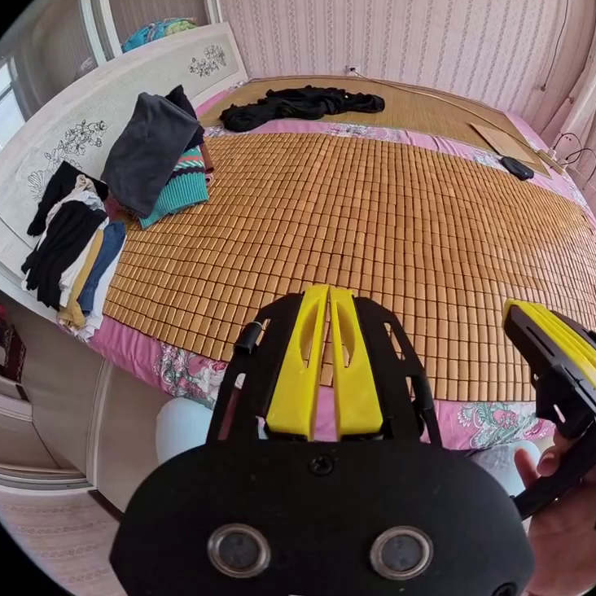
**Range to the spot at pixel [406, 246] (centimetres)?**
As far as I can tell, the spot at pixel [406, 246] is 53 cm from the camera.

**Range to the spot at pixel [278, 139] (centimetres)?**
As far as I can tell, the spot at pixel [278, 139] is 82 cm from the camera.

**Range to the spot at pixel [427, 245] (centimetres)?**
As far as I can tell, the spot at pixel [427, 245] is 52 cm from the camera.

**Range to the spot at pixel [137, 257] (centimetres)?**
As far as I can tell, the spot at pixel [137, 257] is 63 cm from the camera.

**Range to the spot at pixel [317, 167] (centimetres)?**
As far as I can tell, the spot at pixel [317, 167] is 70 cm from the camera.

**Range to the spot at pixel [528, 244] (centimetres)?**
As far as I can tell, the spot at pixel [528, 244] is 48 cm from the camera.

